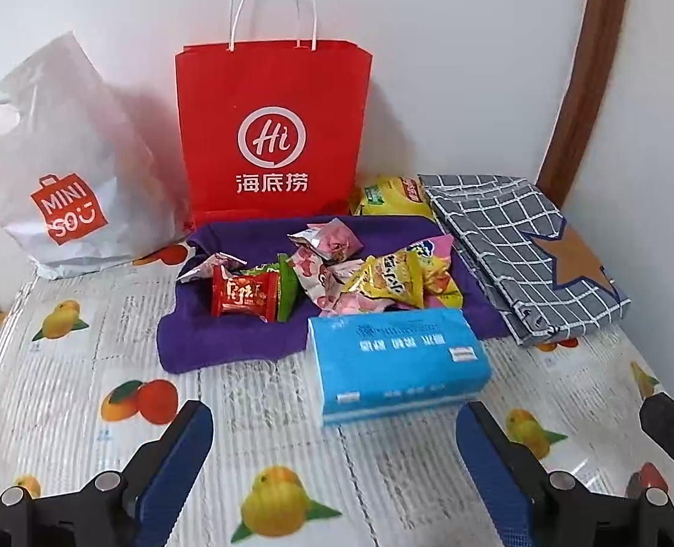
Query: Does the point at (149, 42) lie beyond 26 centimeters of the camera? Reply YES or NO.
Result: YES
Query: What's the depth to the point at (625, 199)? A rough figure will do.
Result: Around 51 centimeters
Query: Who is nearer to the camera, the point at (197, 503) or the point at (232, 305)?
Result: The point at (197, 503)
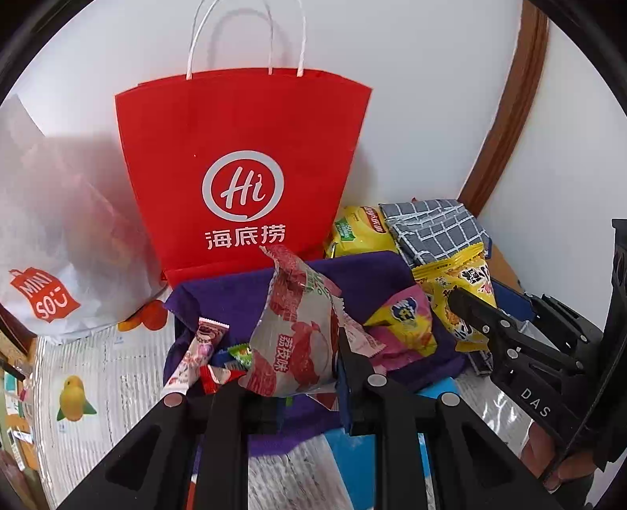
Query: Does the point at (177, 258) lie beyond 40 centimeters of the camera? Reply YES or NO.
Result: NO
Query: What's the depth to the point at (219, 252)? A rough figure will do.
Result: Around 28 centimeters
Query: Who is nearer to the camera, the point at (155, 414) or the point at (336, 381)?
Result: The point at (155, 414)
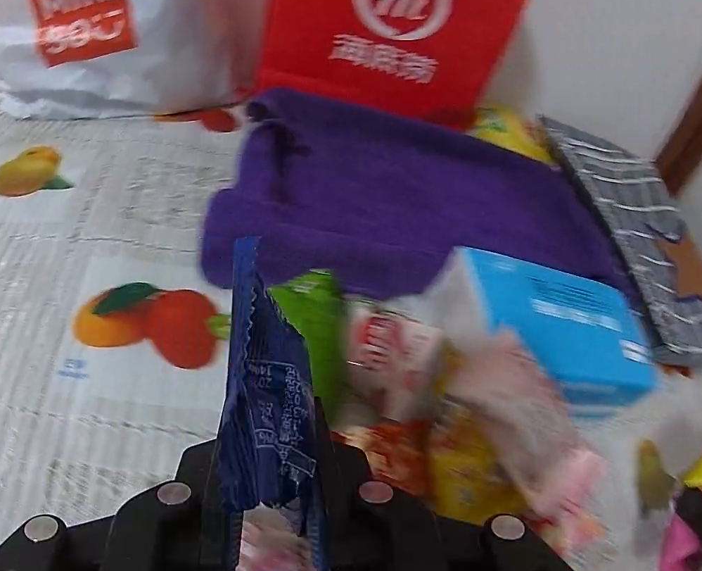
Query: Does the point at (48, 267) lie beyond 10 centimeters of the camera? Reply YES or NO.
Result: YES
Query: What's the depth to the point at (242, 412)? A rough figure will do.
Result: Around 9 centimeters
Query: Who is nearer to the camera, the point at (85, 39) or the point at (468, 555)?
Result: The point at (468, 555)
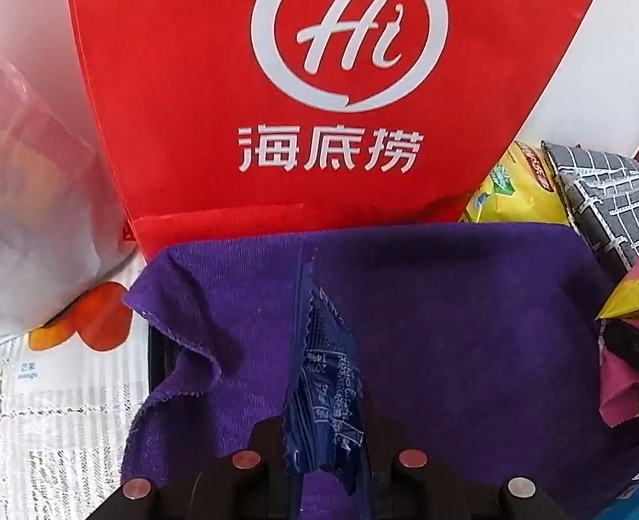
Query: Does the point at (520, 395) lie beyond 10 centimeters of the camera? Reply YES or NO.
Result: YES
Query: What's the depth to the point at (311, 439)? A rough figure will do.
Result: Around 8 centimeters
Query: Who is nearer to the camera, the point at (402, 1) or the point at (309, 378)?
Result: The point at (309, 378)
